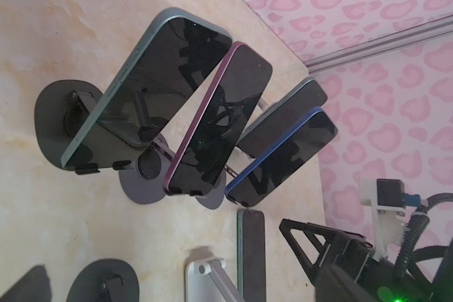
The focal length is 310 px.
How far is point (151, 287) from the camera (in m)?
0.327
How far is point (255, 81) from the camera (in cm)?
30.0
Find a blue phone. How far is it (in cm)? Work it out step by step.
Pixel: (310, 134)
Edges: (232, 201), (329, 118)
Span in pixels = √((329 − 232)² + (201 − 118)²) = 128 px
Real span ≈ 14.8 cm
Distance from the camera = focal length × real span ÷ span in pixels = 310 × 14.8 ÷ 128 = 35.8 cm
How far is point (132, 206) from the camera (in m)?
0.329
